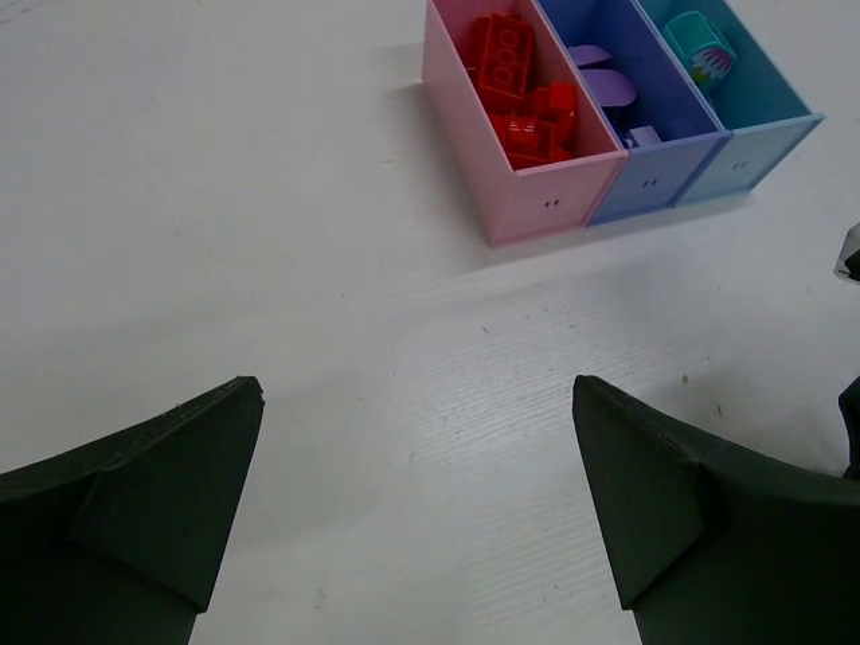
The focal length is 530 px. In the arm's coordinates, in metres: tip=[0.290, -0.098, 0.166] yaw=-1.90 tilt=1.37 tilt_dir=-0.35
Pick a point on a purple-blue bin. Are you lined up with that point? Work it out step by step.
Purple-blue bin: pixel (661, 171)
Going straight down, the gripper lands at: (398, 491)
Offset right in the image: about 0.165 m
Offset up in the image: about 0.193 m
Image right, in the arm's axes = (cos(yaw), sin(yaw)) = (cos(-1.90), sin(-1.90)) = (-0.323, -0.946)
Image up, in the arm's axes = (-sin(yaw), cos(yaw)) = (0.946, -0.323)
Move = offset right * image right + offset up * image up = 0.165 * (-0.323, -0.946) + 0.193 * (0.946, -0.323) = (0.129, -0.218) m
New position = tip + move = (0.290, -0.098) + (0.129, -0.218) = (0.419, -0.316) m
Length of the move = sqrt(0.129^2 + (-0.218)^2) = 0.253 m
Lined up (within 0.02 m)? 0.253 >= 0.02, so no
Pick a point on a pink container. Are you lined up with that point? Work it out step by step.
Pink container: pixel (535, 202)
Going straight down, the gripper lands at: (398, 491)
Offset right in the image: about 0.080 m
Offset up in the image: about 0.167 m
Image right, in the arm's axes = (cos(yaw), sin(yaw)) = (cos(-1.90), sin(-1.90)) = (-0.323, -0.946)
Image up, in the arm's axes = (-sin(yaw), cos(yaw)) = (0.946, -0.323)
Move = offset right * image right + offset up * image up = 0.080 * (-0.323, -0.946) + 0.167 * (0.946, -0.323) = (0.132, -0.130) m
New position = tip + move = (0.290, -0.098) + (0.132, -0.130) = (0.422, -0.228) m
Length of the move = sqrt(0.132^2 + (-0.130)^2) = 0.185 m
Lined up (within 0.02 m)? 0.185 >= 0.02, so no
